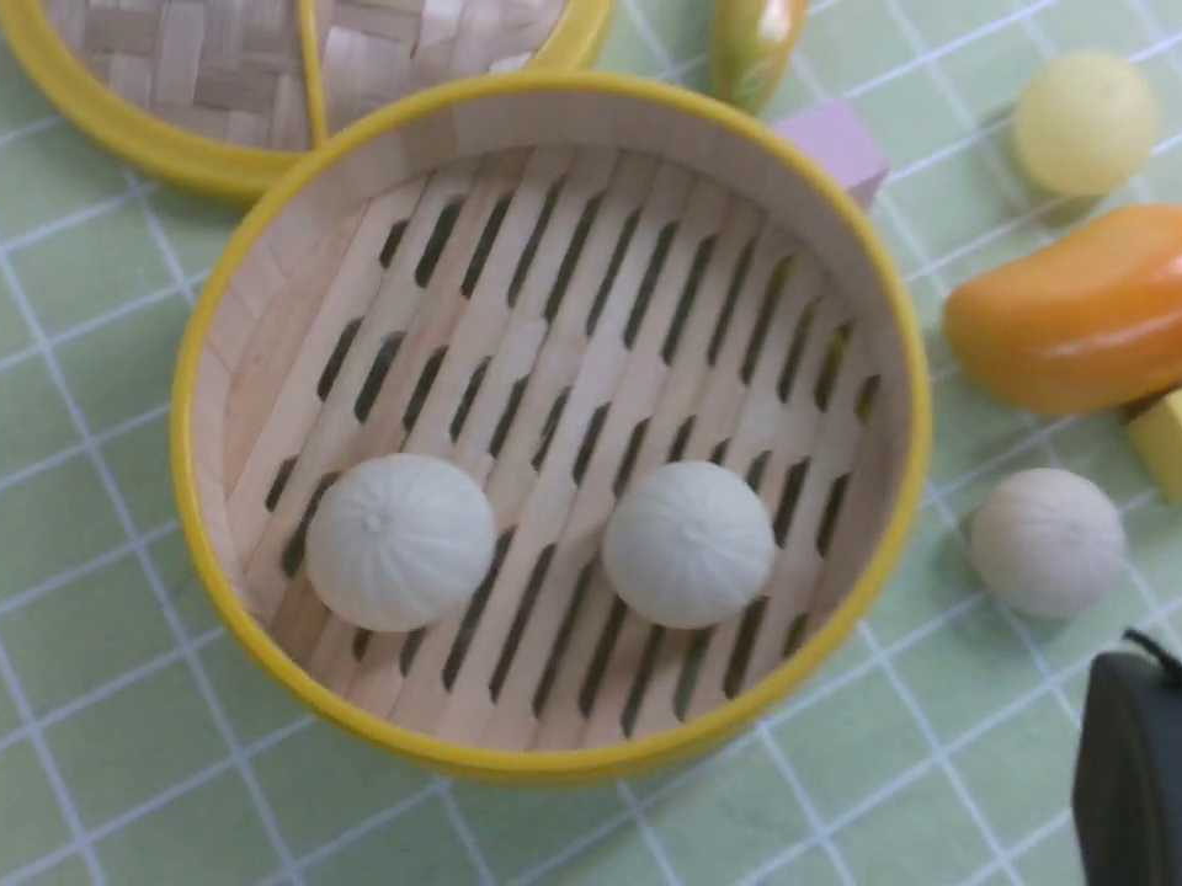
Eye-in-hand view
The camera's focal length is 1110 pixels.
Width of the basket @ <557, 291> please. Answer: 217 millimeters
